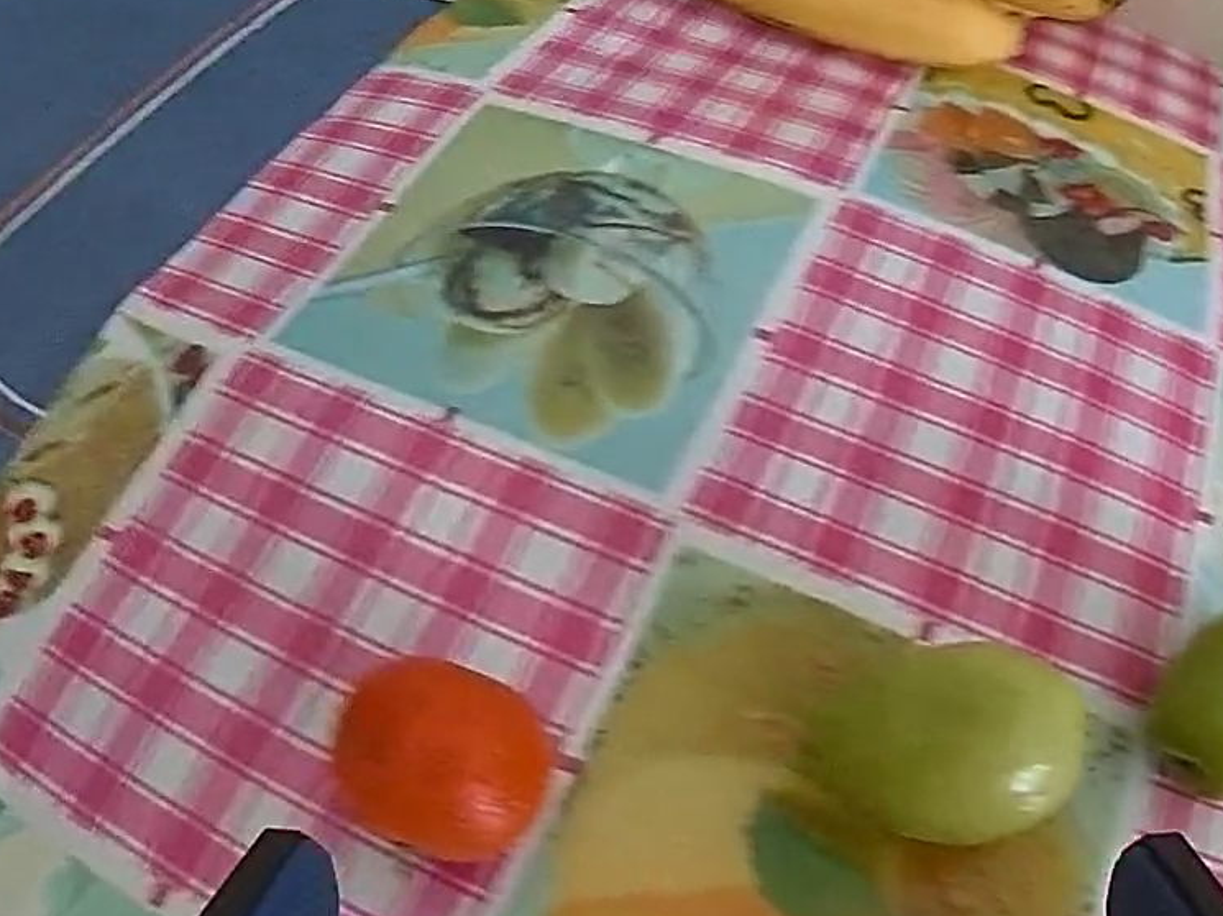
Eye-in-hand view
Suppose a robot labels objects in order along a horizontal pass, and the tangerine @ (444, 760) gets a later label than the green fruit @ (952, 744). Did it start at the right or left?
right
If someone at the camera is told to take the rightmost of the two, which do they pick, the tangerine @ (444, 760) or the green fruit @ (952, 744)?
the green fruit
